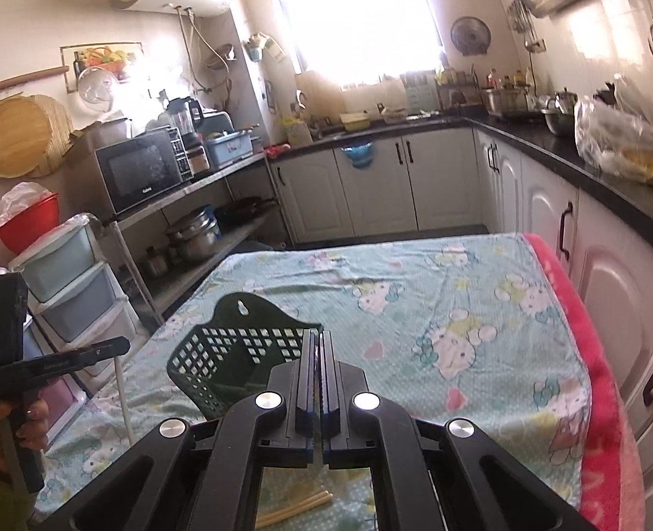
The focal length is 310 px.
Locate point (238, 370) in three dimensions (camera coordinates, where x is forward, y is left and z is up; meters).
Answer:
(0.337, 0.104, -0.125)

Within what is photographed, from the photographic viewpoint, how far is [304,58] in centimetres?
203.1

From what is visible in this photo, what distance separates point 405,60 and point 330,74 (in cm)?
58.7

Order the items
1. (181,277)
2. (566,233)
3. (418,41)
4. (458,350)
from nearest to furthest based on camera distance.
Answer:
(458,350) < (566,233) < (181,277) < (418,41)

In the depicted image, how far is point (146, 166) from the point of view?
3.382 feet

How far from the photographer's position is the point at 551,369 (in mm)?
281

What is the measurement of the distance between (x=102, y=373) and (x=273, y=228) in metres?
1.387

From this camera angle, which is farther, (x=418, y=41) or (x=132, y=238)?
(x=418, y=41)

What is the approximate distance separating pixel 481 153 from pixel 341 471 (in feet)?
5.158

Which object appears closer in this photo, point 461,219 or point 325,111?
point 461,219

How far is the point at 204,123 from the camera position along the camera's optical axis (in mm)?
1595

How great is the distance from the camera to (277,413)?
2.93 inches

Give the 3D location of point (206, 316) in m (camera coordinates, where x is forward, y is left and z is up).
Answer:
(0.617, 0.258, -0.109)

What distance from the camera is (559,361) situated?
285 mm

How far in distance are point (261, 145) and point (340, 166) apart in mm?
601

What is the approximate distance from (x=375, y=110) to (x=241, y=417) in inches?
90.51

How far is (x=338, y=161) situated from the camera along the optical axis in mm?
1754

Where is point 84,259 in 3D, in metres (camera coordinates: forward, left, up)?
(0.802, 0.823, 0.020)

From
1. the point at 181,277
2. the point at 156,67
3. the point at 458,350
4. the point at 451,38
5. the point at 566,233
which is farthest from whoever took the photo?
the point at 451,38

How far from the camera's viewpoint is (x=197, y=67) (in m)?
1.683

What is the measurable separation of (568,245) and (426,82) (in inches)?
71.57

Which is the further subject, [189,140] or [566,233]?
[189,140]

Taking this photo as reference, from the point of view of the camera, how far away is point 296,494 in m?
0.244
